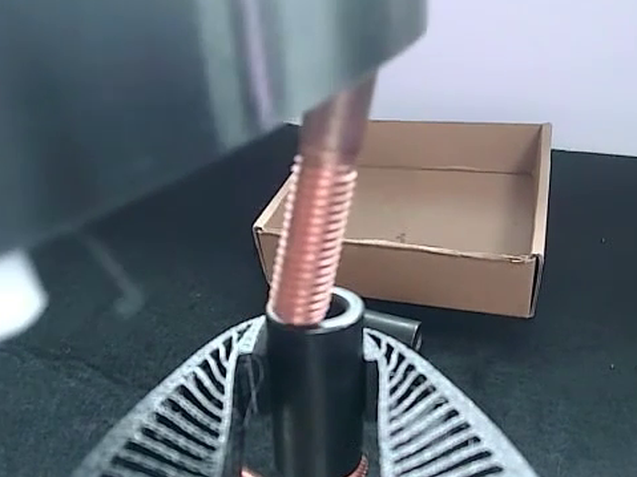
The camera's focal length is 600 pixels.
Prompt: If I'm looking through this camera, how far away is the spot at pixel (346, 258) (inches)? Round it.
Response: 13 in

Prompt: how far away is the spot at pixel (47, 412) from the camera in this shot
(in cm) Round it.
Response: 31 cm

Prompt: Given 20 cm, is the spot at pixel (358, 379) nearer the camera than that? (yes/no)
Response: Yes

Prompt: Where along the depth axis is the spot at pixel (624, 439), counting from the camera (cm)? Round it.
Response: 25 cm

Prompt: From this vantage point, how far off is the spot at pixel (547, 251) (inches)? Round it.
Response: 14 in

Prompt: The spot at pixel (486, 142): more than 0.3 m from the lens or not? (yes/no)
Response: Yes

